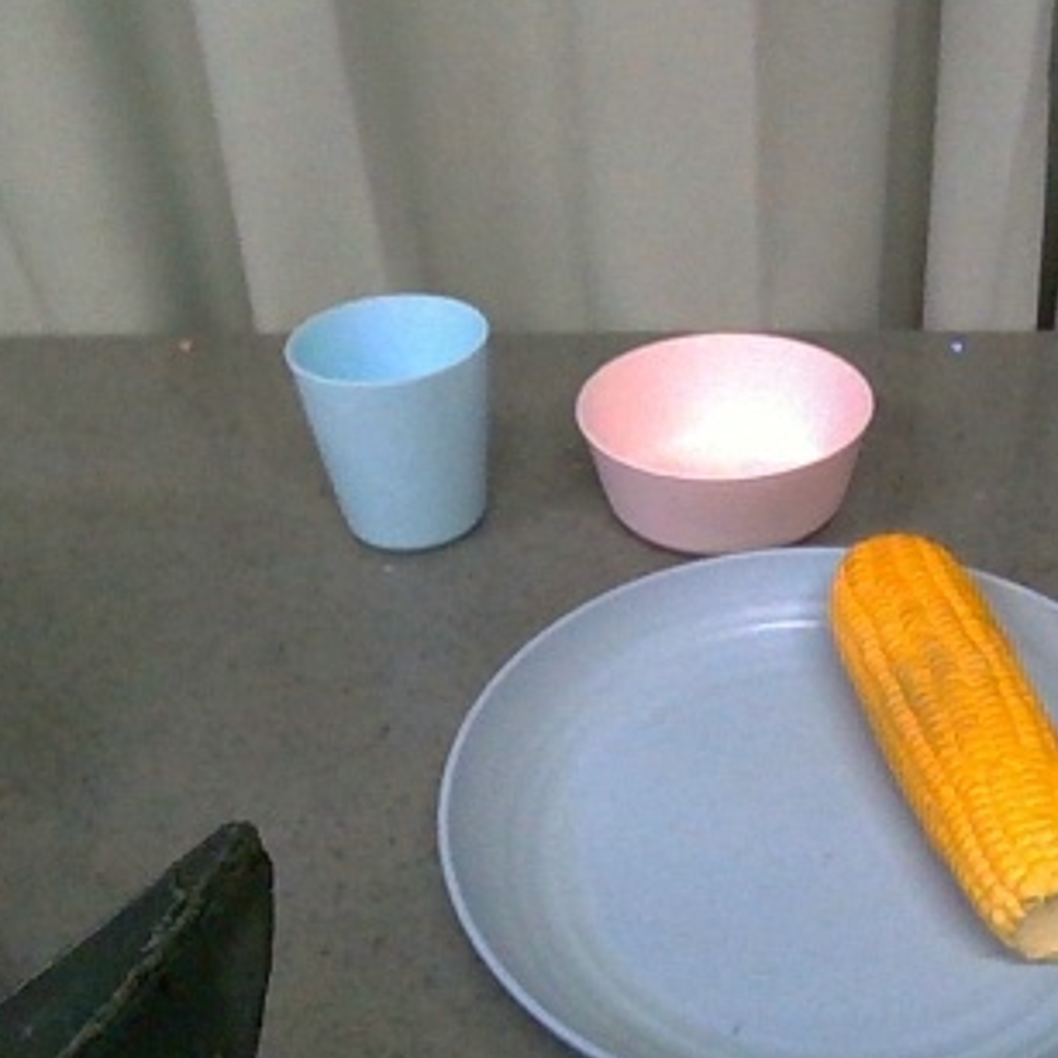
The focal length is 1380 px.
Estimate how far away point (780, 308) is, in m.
0.718
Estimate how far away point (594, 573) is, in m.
0.541
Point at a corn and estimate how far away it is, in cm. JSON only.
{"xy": [966, 742], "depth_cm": 38.4}
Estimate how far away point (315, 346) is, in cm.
53.7
